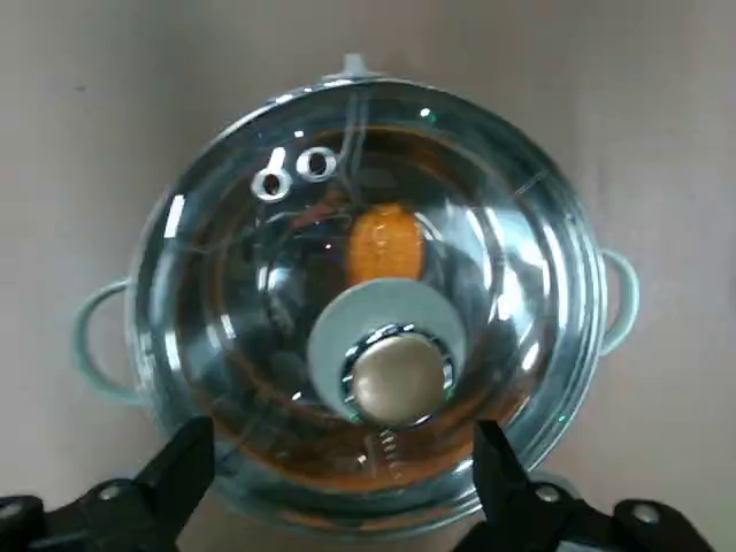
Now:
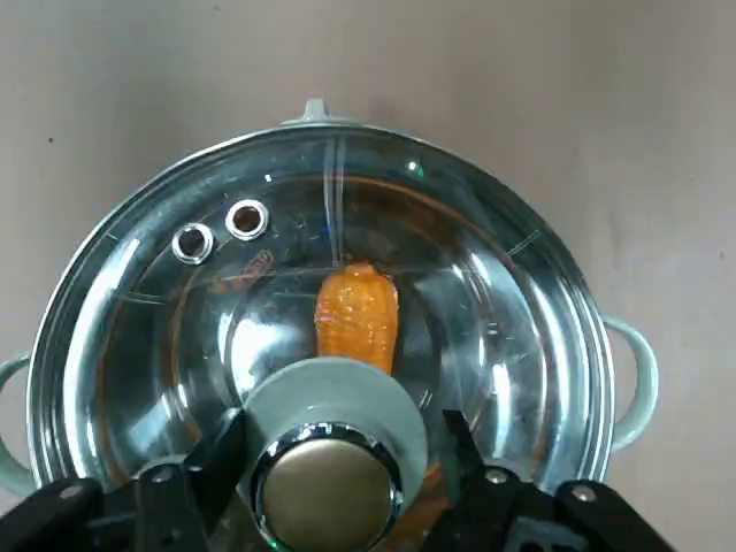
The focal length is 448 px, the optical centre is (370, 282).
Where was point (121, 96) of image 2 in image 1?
[146, 44]
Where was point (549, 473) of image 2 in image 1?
[550, 372]
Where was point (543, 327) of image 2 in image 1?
[547, 254]
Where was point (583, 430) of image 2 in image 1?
[578, 337]
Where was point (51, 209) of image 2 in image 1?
[85, 157]
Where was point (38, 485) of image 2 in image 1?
[138, 391]
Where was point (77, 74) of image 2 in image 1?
[102, 21]
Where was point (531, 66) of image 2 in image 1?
[534, 16]
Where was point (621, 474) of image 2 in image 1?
[599, 385]
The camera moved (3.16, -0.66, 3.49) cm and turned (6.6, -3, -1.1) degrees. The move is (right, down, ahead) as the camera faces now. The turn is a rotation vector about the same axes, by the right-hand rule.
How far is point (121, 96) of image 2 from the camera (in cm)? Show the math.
Same point in image 1: (146, 44)
Lens distortion: small
Corrected for the turn = (146, 44) rotated by (-6.6, 3, 1.1) degrees = (189, 108)
Parallax in x = 189 − 121 = 68 px
Pixels from centre = 189 − 370 = -181 px
Depth = (focal length × move right − pixels from centre × move ahead) / parallax = (448 × 3.16 − (-181) × 3.49) / 68 = (1415.68 − (-631.69)) / 68 = 2047.37 / 68 = 30.1 cm
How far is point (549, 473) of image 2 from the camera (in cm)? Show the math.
Same point in image 1: (550, 372)
Lens distortion: small
Corrected for the turn = (550, 372) rotated by (-6.6, 3, 1.1) degrees = (582, 434)
Parallax in y = 434 − 473 = -39 px
Pixels from centre = 434 − 282 = 152 px
Depth = (focal length × move down − pixels from centre × move ahead) / parallax = (448 × (-0.66) − 152 × 3.49) / (-39) = (-295.68 − 530.48) / (-39) = -826.16 / (-39) = 21.2 cm
